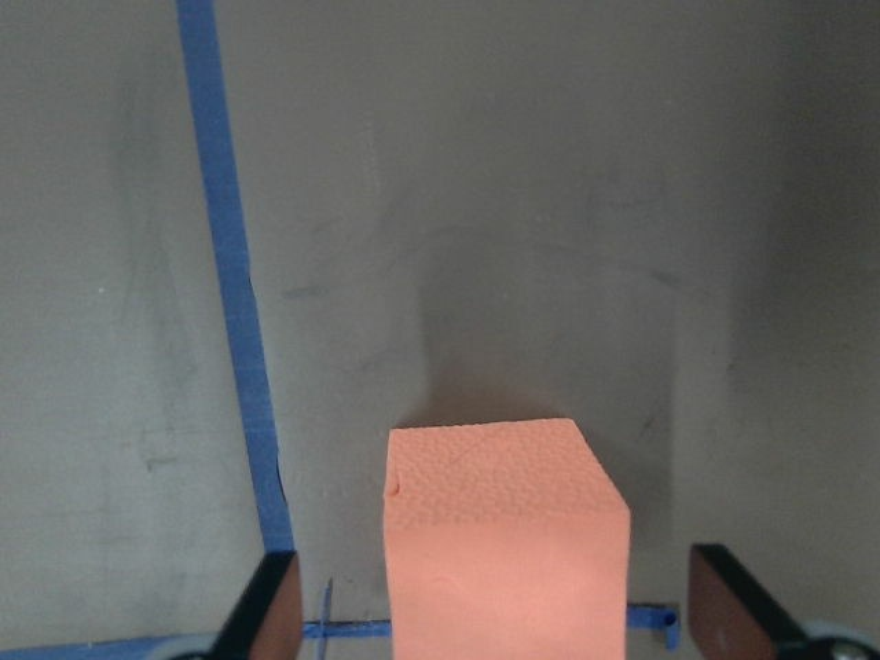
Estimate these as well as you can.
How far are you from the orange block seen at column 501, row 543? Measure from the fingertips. about 0.013m
